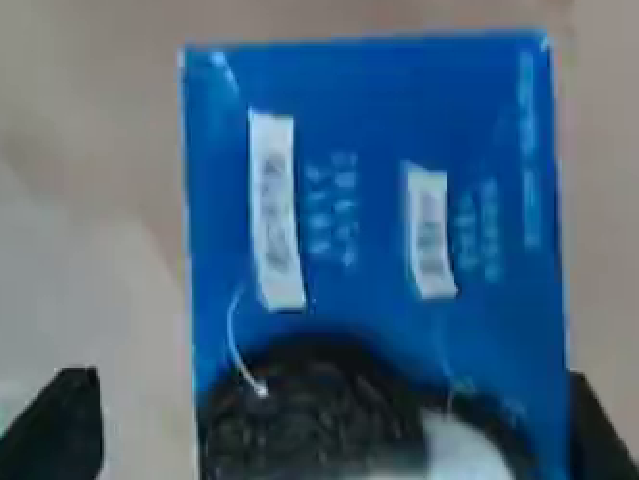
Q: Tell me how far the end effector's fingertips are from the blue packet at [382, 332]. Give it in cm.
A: 3.2 centimetres.
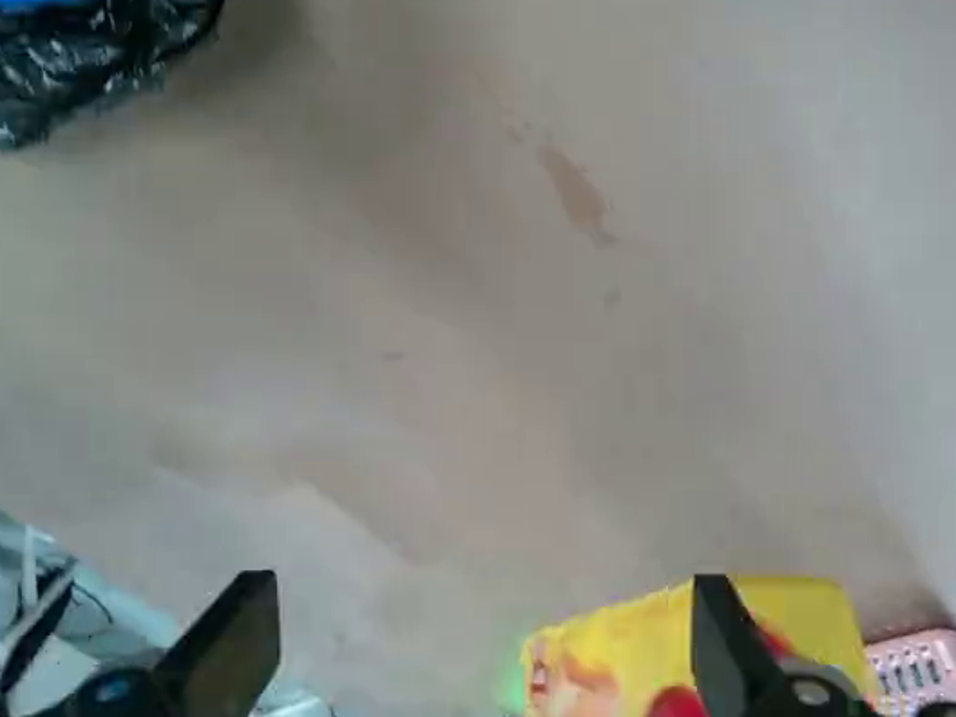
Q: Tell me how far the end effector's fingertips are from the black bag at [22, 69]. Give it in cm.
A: 42.6 centimetres.
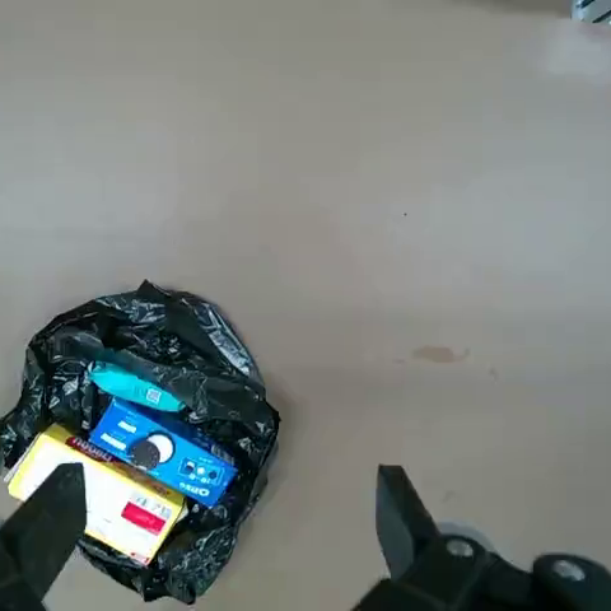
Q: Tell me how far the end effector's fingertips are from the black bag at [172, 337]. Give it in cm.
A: 40.9 centimetres.
